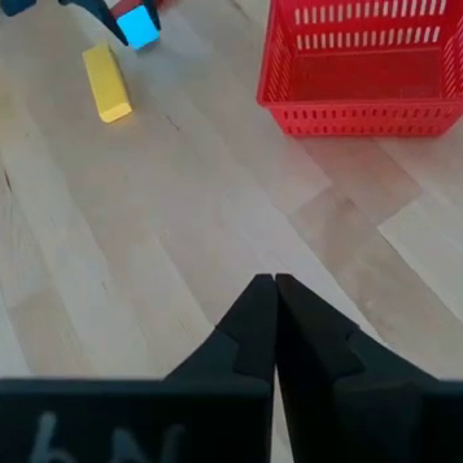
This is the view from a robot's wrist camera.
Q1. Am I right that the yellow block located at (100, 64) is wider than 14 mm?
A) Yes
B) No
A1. A

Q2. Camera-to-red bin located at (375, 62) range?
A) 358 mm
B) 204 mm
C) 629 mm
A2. A

